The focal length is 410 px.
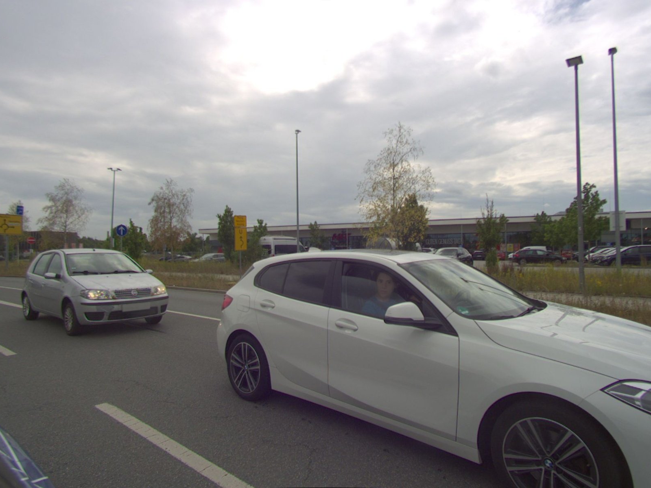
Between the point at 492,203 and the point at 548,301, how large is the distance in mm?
19458

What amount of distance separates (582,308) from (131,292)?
6.64 meters

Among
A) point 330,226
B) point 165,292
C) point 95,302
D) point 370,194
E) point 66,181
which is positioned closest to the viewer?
point 95,302

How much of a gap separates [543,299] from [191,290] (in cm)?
1388

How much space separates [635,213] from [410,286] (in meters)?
66.9

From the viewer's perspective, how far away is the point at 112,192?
4385cm

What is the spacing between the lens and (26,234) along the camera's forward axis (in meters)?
36.4

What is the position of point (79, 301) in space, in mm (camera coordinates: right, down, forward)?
(-4015, 906, 6679)

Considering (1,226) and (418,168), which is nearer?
(418,168)

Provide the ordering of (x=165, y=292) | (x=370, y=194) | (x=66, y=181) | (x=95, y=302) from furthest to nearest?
1. (x=66, y=181)
2. (x=370, y=194)
3. (x=165, y=292)
4. (x=95, y=302)

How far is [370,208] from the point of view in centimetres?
1956

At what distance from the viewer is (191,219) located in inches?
1230

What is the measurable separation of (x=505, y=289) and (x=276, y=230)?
72.8 m

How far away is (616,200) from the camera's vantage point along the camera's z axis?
60.8 ft

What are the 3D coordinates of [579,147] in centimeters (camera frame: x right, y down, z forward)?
(798, -295, 1266)

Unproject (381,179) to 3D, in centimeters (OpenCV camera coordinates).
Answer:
(263, -298, 1914)

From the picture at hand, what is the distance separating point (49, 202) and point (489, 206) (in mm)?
38271

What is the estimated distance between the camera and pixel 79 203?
38.3 m

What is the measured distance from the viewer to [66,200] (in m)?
37.9

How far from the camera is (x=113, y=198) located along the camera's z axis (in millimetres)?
43912

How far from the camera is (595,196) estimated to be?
3174 cm

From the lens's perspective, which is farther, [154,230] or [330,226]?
[330,226]
